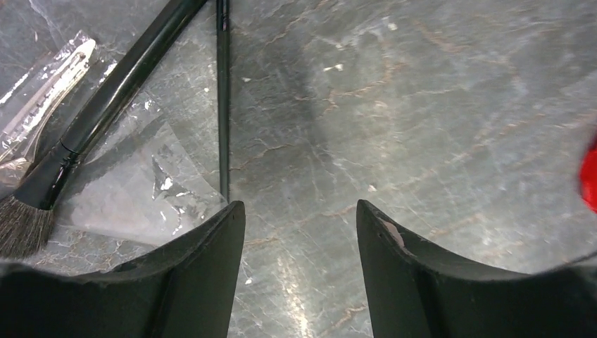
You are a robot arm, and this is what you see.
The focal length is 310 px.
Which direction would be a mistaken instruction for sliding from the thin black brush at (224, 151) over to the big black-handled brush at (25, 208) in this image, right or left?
right
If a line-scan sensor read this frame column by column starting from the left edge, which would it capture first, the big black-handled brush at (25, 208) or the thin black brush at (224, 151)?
the big black-handled brush
